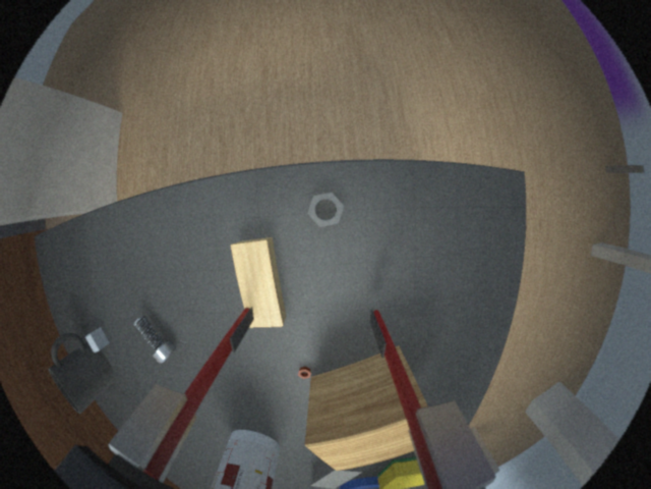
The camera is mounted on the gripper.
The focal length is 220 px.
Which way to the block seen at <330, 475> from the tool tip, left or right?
Looks like right.
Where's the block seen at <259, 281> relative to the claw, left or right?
Should be left.
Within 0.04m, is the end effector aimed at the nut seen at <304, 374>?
No.
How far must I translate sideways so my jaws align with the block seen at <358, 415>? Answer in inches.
It's 1.2in right.
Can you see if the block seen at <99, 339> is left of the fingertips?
Yes.
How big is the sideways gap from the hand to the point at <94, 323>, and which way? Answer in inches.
Estimate: 12.1in left.
